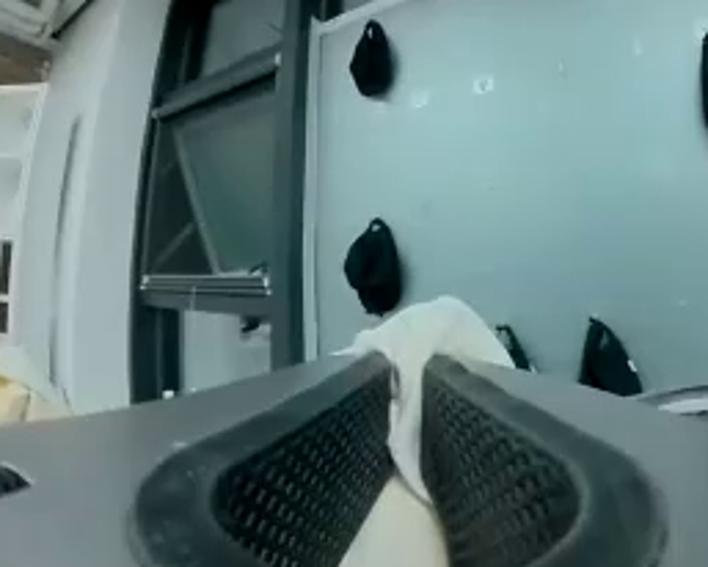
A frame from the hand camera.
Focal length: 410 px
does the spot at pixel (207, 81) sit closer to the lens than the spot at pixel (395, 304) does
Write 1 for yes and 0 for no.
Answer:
0
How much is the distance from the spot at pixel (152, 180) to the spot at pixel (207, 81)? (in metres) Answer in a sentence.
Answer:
The estimated distance from the spot at pixel (207, 81) to the spot at pixel (152, 180) is 0.5 m.
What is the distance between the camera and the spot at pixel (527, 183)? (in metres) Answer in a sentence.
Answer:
The distance between the camera and the spot at pixel (527, 183) comes out to 0.9 m.
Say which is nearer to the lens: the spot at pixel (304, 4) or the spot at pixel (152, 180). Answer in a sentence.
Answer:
Weighing the spot at pixel (304, 4) against the spot at pixel (152, 180) for camera distance, the nearer is the spot at pixel (304, 4).
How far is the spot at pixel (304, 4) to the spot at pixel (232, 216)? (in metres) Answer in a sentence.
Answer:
Going straight from the spot at pixel (304, 4) to the spot at pixel (232, 216) covers 0.9 m.
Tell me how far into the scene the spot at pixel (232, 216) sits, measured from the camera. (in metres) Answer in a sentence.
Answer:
The spot at pixel (232, 216) is at a depth of 1.7 m.
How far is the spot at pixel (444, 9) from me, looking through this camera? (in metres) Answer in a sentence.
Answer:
The z-distance from the camera to the spot at pixel (444, 9) is 1.0 m.
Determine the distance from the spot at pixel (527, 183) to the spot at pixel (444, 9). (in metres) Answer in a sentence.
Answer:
The distance of the spot at pixel (527, 183) from the spot at pixel (444, 9) is about 0.6 m.
